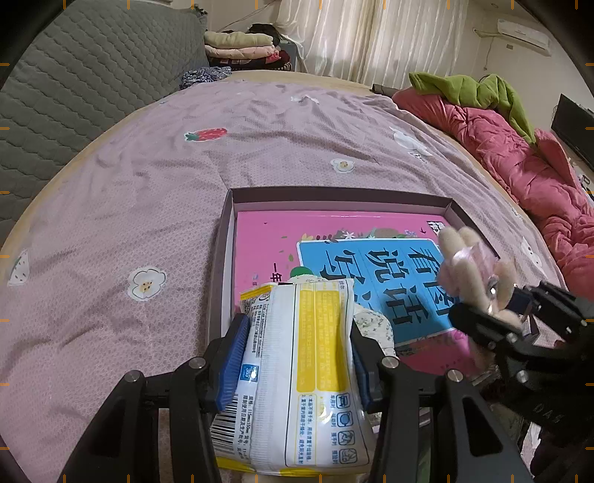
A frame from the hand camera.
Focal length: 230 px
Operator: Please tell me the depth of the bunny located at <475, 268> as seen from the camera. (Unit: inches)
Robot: Roughly 4.3 in
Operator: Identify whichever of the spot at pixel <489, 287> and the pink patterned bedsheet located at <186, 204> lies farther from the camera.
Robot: The pink patterned bedsheet located at <186, 204>
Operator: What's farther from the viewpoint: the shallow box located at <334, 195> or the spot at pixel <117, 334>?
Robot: The shallow box located at <334, 195>
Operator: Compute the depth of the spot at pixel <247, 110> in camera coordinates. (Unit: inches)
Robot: Roughly 16.4 in
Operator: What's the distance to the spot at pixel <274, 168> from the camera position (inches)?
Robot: Roughly 11.5 in
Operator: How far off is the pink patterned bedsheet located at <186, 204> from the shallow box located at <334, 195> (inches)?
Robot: Roughly 6.5 in
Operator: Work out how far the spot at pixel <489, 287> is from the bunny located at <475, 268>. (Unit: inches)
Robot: Roughly 0.8 in
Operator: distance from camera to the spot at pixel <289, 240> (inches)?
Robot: Roughly 8.5 in
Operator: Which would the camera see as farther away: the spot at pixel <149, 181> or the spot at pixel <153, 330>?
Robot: The spot at pixel <149, 181>
